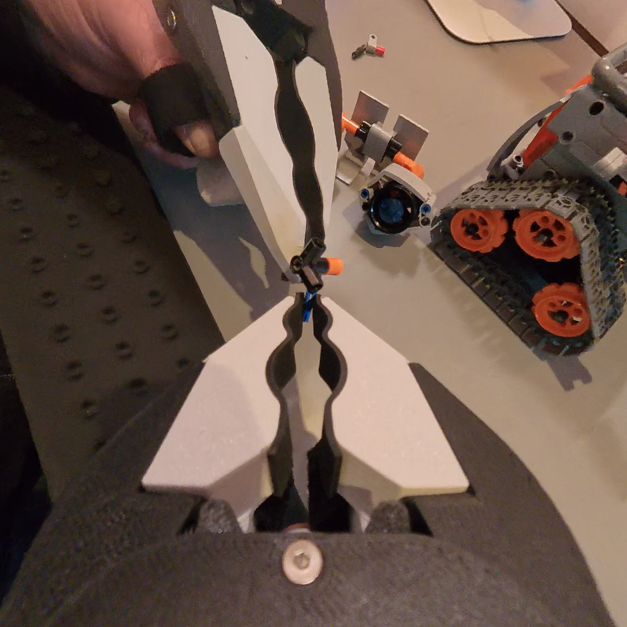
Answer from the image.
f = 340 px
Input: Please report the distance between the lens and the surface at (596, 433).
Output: 22.0 centimetres
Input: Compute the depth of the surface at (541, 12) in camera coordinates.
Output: 40.3 centimetres
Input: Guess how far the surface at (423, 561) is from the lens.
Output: 4.8 centimetres
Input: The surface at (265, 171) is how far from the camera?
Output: 13.6 centimetres
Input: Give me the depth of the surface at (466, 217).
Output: 23.8 centimetres
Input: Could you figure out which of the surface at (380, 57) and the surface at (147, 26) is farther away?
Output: the surface at (380, 57)
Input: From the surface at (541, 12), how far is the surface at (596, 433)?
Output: 45.9 centimetres
